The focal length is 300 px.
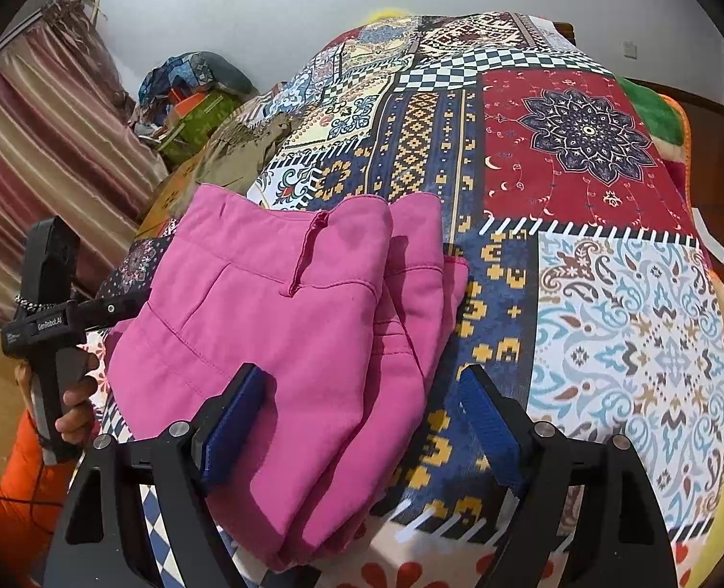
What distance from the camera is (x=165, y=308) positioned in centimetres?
14.7

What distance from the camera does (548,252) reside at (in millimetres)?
134

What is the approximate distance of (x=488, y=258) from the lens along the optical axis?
0.15 m

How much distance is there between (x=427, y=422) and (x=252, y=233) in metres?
0.13

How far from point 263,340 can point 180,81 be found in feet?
5.96

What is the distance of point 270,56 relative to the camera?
1179 mm

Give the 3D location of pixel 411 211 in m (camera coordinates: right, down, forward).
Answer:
(0.024, -0.040, 0.140)

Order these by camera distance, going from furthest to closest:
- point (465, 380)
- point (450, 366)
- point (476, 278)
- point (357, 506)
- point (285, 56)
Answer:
point (285, 56), point (476, 278), point (450, 366), point (465, 380), point (357, 506)

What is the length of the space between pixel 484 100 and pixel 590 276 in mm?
179

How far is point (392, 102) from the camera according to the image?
0.23m

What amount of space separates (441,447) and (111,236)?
1841 mm

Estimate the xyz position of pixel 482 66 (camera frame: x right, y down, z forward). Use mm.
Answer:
(133, -250, 233)

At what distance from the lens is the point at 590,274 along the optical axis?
11.5 centimetres

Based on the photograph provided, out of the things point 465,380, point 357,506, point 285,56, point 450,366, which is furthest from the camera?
point 285,56

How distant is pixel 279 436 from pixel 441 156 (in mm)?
196

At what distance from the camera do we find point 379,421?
0.09m

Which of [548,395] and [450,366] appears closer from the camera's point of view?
[548,395]

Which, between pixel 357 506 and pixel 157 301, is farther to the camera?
pixel 157 301

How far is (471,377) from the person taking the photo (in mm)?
98

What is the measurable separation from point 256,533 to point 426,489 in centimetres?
6.2

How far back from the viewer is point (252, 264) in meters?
0.14

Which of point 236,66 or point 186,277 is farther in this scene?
point 236,66

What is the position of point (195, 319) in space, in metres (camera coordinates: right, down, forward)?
(-0.086, 0.013, 0.136)
